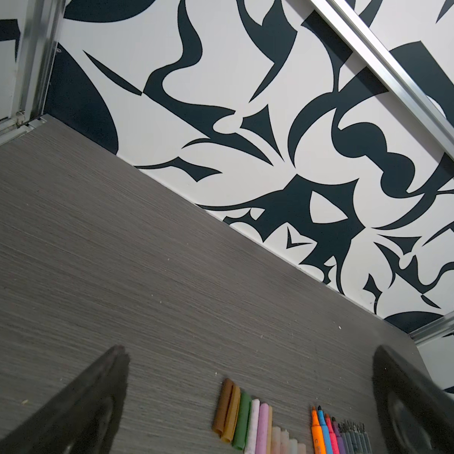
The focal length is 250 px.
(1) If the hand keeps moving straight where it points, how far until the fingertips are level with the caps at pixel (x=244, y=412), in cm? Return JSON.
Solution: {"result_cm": 12.8}
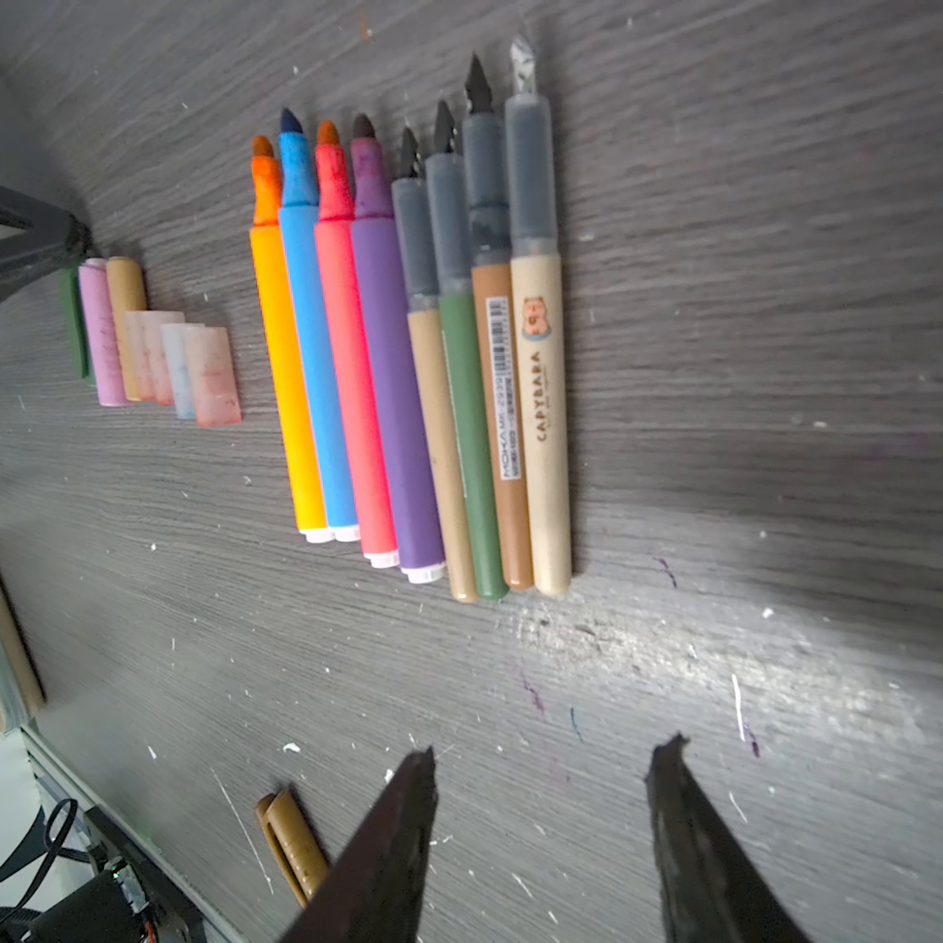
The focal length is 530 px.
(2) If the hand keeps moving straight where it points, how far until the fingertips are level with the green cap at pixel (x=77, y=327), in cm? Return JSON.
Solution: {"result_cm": 19.8}
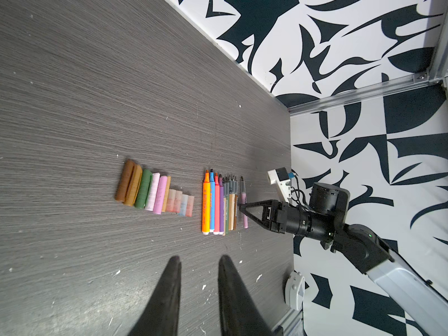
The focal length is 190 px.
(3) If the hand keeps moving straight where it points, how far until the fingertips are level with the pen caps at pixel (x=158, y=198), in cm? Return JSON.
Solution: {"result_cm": 18.6}
